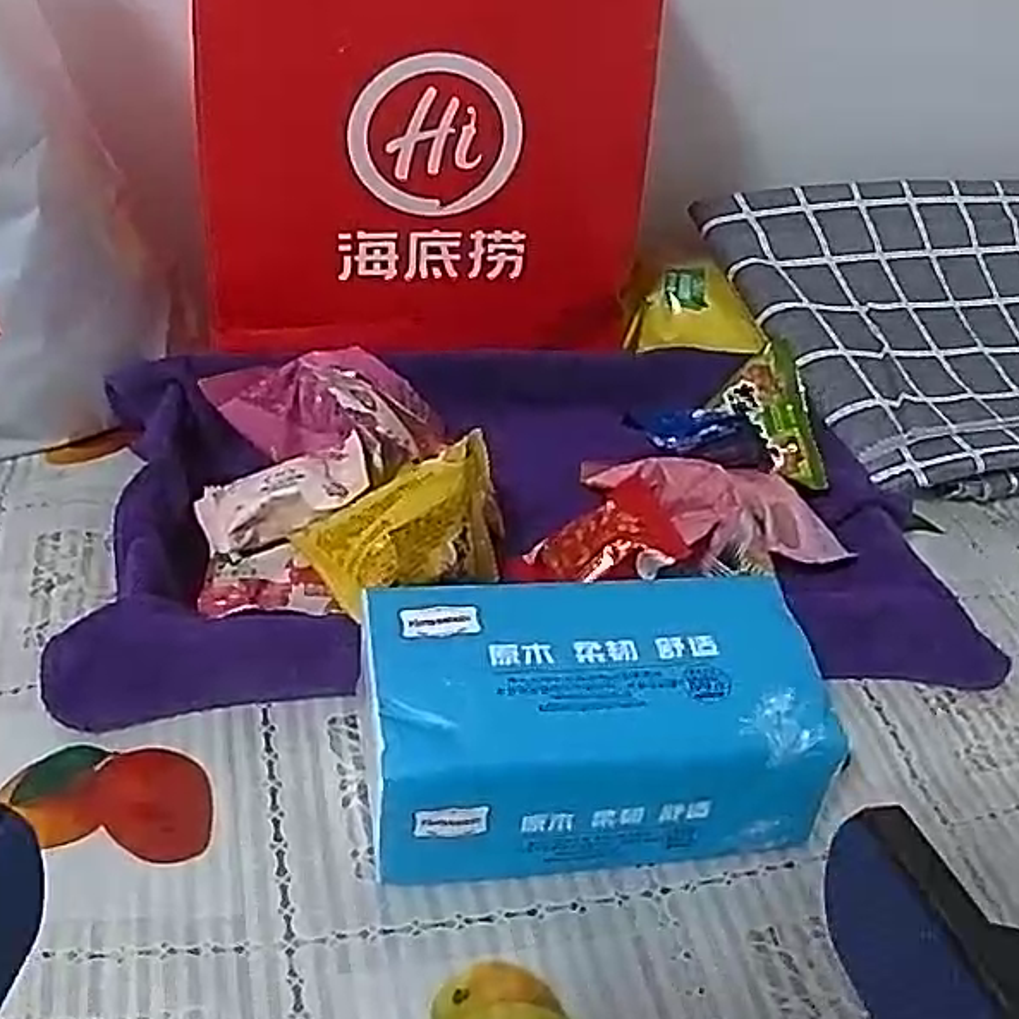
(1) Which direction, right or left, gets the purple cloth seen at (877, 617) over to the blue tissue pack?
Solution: left
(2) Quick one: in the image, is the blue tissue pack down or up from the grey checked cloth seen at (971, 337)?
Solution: down
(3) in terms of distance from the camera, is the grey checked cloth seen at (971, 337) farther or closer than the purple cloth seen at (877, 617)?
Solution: farther
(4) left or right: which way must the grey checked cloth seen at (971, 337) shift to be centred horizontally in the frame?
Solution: left
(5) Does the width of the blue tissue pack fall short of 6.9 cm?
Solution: no
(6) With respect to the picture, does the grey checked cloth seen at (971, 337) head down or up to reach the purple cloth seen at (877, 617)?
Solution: down
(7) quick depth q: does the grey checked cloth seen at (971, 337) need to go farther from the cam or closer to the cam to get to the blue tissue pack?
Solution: closer
